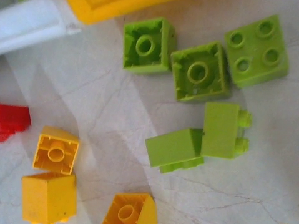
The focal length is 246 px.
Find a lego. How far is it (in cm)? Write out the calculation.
Pixel: (256, 42)
Edge pixels: (227, 59), (285, 44)
Size in the image = √((285 - 227)² + (59 - 44)²) = 60 px
Real size ≈ 3.2 cm
Depth = focal length × real size / size in the image = 246 × 3.2 / 60 = 13.1 cm
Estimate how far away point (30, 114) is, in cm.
24.9
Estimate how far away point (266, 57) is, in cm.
13.8
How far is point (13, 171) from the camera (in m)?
0.263
